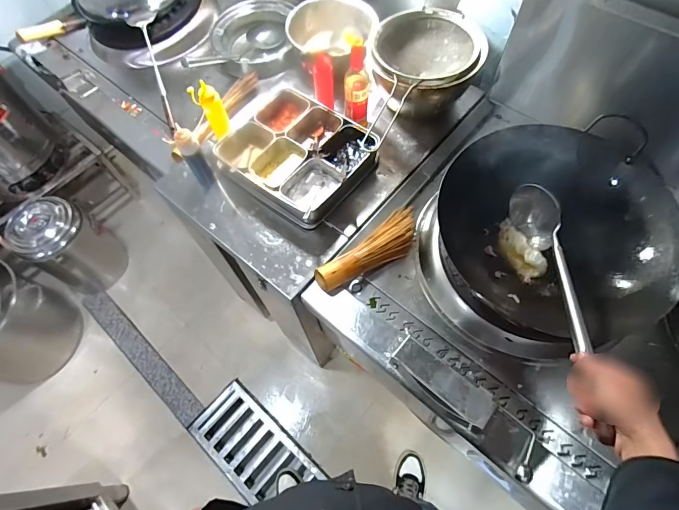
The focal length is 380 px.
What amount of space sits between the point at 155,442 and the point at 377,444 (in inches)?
31.89

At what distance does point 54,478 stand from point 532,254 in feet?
5.497

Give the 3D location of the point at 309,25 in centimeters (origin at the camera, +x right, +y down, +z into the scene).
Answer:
(-8.7, -65.6, 110.8)

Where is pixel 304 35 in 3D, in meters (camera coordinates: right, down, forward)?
(-0.101, -0.635, 1.119)

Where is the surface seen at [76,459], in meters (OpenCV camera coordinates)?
(-0.937, 0.728, 1.341)

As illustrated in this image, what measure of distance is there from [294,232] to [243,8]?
2.625ft

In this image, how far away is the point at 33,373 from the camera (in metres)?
1.417

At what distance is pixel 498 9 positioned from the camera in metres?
0.912

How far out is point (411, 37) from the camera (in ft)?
3.250

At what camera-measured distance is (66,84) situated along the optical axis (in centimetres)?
112.4

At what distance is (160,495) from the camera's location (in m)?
1.313

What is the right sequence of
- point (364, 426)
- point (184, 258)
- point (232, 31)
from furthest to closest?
point (184, 258) → point (364, 426) → point (232, 31)

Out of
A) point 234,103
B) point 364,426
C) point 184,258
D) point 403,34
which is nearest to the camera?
point 403,34

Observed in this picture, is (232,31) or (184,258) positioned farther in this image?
(184,258)

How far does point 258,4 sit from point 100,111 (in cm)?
59.6

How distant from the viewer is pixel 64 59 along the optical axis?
4.000 ft

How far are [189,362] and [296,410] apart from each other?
1.512 feet

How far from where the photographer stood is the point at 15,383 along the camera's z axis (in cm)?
138.7

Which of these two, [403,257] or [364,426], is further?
[364,426]

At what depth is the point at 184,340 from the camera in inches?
60.22

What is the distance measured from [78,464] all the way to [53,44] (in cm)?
146.1

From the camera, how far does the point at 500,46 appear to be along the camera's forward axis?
3.120 feet

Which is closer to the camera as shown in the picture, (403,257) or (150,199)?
(403,257)
